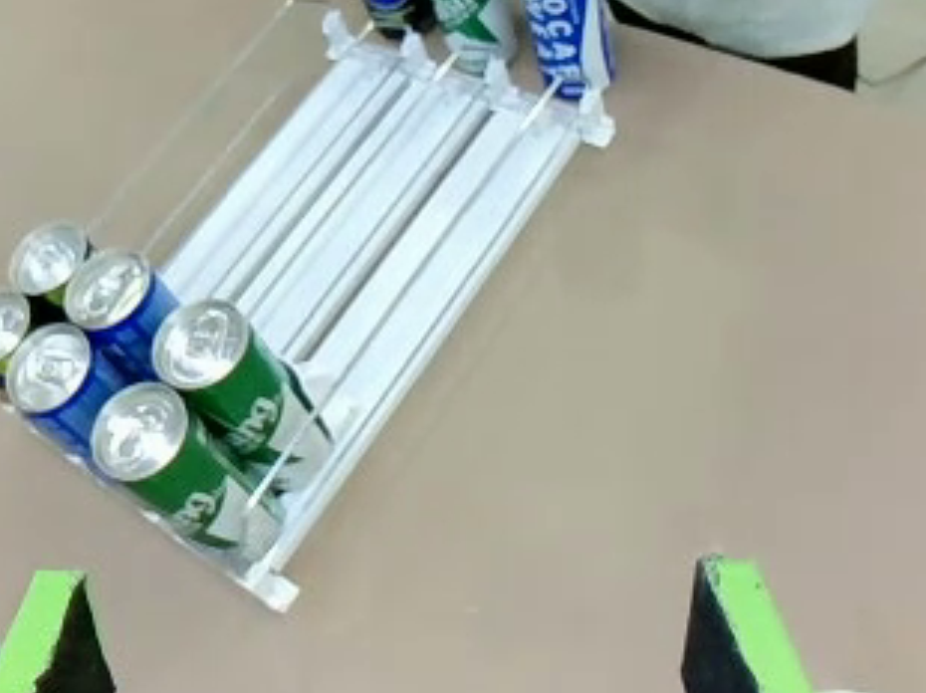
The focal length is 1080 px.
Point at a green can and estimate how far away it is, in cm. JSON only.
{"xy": [210, 353], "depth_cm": 52.0}
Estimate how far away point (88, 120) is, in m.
0.871
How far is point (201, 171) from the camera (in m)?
0.798
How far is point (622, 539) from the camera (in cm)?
55.7
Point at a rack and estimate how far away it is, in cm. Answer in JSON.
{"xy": [347, 231], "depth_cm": 71.9}
